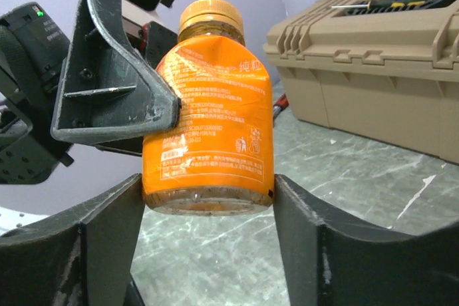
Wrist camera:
[request] The gripper is over the bottle at (208, 159) and must go to the yellow-handled screwdriver at (384, 2). Which way across the image should it move, right or left?
[reply] right
[request] Which way would a fan aimed from the bottle at (208, 159) at the yellow-handled screwdriver at (384, 2) push the air, left or right as seen by the camera?
[reply] right
[request] If a flash went off at the camera, which object would its light reach first, the yellow-handled screwdriver at (384, 2) or the bottle at (208, 159)?
[reply] the bottle
[request] A robot reported the yellow-handled screwdriver at (384, 2) as the more distant object compared with the bottle at (208, 159). Was that report accurate?
[reply] yes
